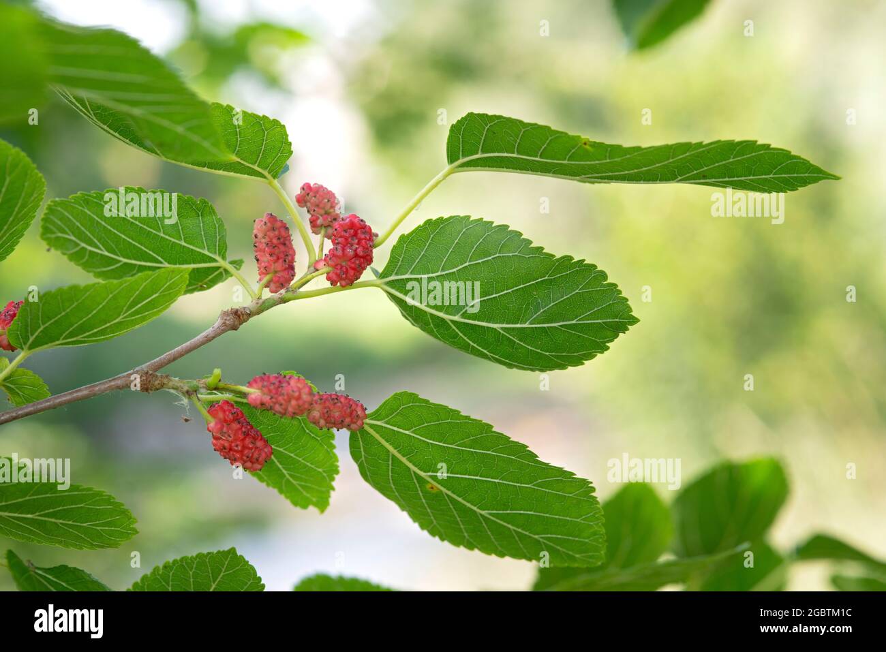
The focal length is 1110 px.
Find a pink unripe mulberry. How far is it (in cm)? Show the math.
Position in the image: (274, 251)
Endpoints: (266, 212), (280, 289)
Size in pixels = √((280 − 266)² + (289 − 212)²) = 78 px
Physical size ≈ 2.0 cm
Depth = focal length × physical size / size in pixels = 1110 × 2.0 / 78 = 28.5 cm
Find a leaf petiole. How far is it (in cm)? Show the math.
Position in the image: (332, 289)
Endpoints: (283, 298), (383, 282)
Size in pixels = √((383 − 283)² + (298 − 282)²) = 101 px
Physical size ≈ 2.5 cm
Depth = focal length × physical size / size in pixels = 1110 × 2.5 / 101 = 27.5 cm
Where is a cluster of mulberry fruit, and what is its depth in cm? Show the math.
Position in the image: (281, 404)
Endpoints: (212, 434), (357, 400)
Size in pixels = √((357 − 212)² + (434 − 400)²) = 149 px
Physical size ≈ 3.7 cm
Depth = focal length × physical size / size in pixels = 1110 × 3.7 / 149 = 27.6 cm
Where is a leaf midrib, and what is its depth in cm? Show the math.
Position in the image: (459, 499)
Endpoints: (358, 435), (583, 559)
Size in pixels = √((583 − 358)² + (559 − 435)²) = 257 px
Physical size ≈ 6.8 cm
Depth = focal length × physical size / size in pixels = 1110 × 6.8 / 257 = 29.4 cm
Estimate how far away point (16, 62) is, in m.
0.19
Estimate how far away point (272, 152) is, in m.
0.29
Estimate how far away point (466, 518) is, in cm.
29.4
